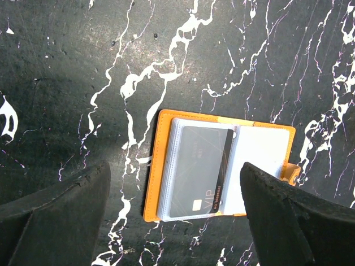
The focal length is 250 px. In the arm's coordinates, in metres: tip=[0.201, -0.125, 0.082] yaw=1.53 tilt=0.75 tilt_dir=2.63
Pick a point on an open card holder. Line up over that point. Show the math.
Open card holder: at (157, 170)
Spot straight below the gripper: (143, 142)
Gap right in the image ≈ 0.010 m
Gap up in the image ≈ -0.026 m
Image right, in the arm's axes = (cos(yaw), sin(yaw)) = (cos(1.53), sin(1.53)) = (0.041, 0.999)
Image up, in the arm's axes = (-sin(yaw), cos(yaw)) = (-0.999, 0.041)
Move = gap right · image right + gap up · image up = 0.010 · (0.041, 0.999) + (-0.026) · (-0.999, 0.041) = (0.026, 0.009) m
Goal = tip + move = (0.201, -0.125) + (0.026, 0.009) = (0.227, -0.116) m
Distance to move = √(0.026² + 0.009²) = 0.028 m
Lined up to begin with (within 0.02 m)? 0.028 ≥ 0.02, so no
